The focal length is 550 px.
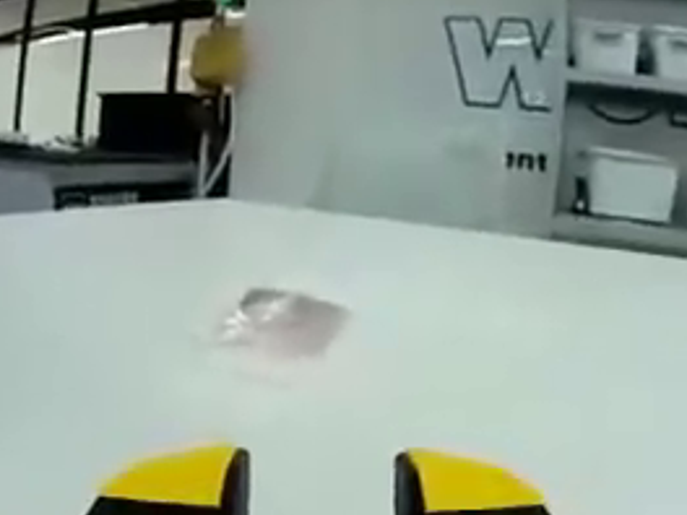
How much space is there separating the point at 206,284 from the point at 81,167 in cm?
200.5

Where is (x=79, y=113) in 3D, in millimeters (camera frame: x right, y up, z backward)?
(-2210, 1182, -4135)

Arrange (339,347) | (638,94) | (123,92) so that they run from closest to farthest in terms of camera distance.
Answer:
(339,347) → (638,94) → (123,92)

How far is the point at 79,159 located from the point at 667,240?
2465mm

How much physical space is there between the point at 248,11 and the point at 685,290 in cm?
270.2

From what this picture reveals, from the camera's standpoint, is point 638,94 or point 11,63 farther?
point 11,63

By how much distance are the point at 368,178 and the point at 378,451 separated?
3.622 feet

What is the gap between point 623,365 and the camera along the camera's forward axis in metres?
0.355

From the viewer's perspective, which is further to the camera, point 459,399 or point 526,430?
point 459,399

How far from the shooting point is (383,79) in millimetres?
2701

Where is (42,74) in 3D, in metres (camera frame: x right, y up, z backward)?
(-2.715, 1.620, -4.261)

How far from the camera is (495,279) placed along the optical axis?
0.609 meters

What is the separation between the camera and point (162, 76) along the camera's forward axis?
382.9 centimetres

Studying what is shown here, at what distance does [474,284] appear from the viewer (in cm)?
57.8

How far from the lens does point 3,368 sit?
0.262 m

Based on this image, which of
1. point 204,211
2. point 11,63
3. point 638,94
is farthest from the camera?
point 11,63

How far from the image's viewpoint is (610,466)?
224 mm

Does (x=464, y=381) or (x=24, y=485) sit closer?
(x=24, y=485)

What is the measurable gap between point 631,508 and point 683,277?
0.609 metres

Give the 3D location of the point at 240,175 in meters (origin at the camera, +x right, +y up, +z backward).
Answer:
(-0.544, 0.433, -2.877)

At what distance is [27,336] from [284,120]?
8.453ft

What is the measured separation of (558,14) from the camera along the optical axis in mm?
1787

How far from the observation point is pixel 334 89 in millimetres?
2685
